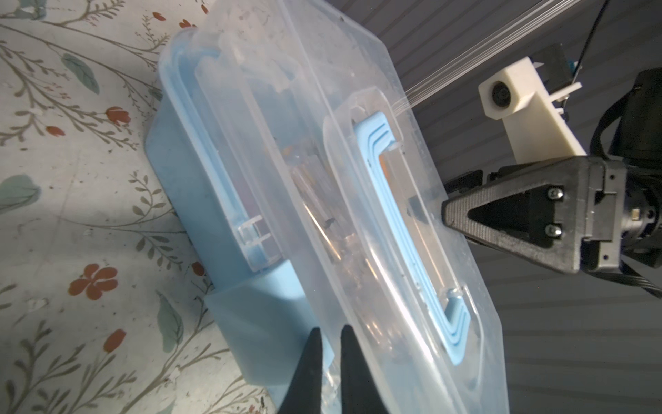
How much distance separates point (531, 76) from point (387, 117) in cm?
11.9

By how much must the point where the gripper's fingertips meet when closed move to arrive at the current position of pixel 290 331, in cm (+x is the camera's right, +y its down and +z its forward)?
(-1.7, 0.0, 0.7)

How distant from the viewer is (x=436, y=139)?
0.726 m

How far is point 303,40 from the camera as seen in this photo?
0.291 ft

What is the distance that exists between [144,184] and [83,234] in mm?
39

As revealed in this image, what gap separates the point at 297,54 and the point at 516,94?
0.555 ft

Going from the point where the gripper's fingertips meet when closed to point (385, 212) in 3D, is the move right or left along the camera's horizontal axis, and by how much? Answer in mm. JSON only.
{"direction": "right", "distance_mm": 23}

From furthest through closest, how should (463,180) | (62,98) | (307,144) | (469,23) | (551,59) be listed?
(469,23) → (463,180) → (551,59) → (62,98) → (307,144)

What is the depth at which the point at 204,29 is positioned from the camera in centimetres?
9.8

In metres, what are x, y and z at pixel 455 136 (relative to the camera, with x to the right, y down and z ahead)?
(0.369, -0.196, 0.691)

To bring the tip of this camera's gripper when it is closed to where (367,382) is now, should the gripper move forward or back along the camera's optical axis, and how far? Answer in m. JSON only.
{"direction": "back", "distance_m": 0.028}

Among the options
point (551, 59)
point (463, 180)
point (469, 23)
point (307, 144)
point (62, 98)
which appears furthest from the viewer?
point (469, 23)

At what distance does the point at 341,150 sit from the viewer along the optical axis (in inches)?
3.45

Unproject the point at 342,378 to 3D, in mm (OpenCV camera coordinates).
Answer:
(3, 48, 70)

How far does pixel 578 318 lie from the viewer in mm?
488

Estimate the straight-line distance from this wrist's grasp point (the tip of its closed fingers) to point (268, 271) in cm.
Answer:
3.7

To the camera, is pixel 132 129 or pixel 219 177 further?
pixel 132 129

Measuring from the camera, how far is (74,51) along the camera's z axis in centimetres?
13.8

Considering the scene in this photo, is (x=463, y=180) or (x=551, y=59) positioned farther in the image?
(x=463, y=180)

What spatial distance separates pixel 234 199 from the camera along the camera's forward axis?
10.6 cm

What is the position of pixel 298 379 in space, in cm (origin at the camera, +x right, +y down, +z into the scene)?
(-1.0, 4.7, 6.7)

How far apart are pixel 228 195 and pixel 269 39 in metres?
0.062

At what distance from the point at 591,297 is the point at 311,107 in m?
0.701

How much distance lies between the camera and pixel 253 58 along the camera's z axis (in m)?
0.092

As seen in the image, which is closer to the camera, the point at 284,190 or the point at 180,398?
the point at 284,190

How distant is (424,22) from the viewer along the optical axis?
558 millimetres

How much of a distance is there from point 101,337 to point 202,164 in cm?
9.5
